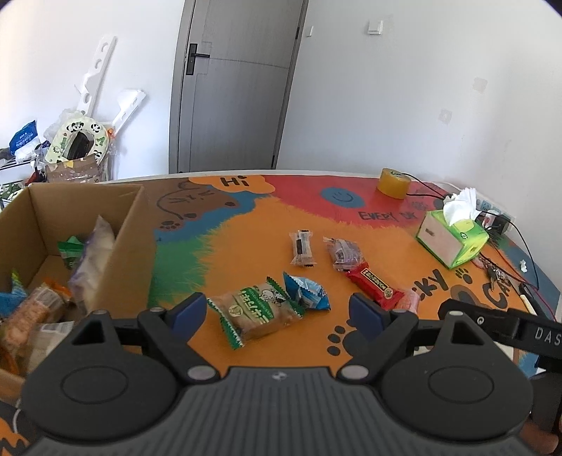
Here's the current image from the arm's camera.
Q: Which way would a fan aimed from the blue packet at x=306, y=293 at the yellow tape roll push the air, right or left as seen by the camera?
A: right
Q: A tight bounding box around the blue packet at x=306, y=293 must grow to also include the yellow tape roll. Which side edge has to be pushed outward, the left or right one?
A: right
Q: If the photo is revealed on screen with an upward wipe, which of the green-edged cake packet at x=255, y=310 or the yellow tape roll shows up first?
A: the green-edged cake packet
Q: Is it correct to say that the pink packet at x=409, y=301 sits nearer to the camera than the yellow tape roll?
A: yes
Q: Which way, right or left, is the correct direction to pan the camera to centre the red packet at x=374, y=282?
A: right
